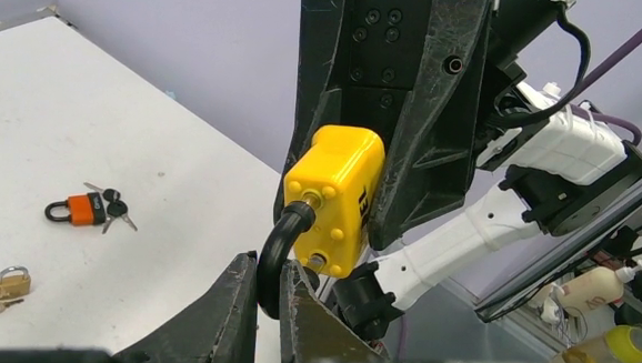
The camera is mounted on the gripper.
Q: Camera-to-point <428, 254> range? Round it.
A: 23 inches.
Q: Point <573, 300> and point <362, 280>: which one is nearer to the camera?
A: Point <362, 280>.
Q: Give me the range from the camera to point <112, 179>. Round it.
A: 28 inches.
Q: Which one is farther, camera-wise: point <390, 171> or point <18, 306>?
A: Point <18, 306>.
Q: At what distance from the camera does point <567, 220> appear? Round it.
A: 21 inches.
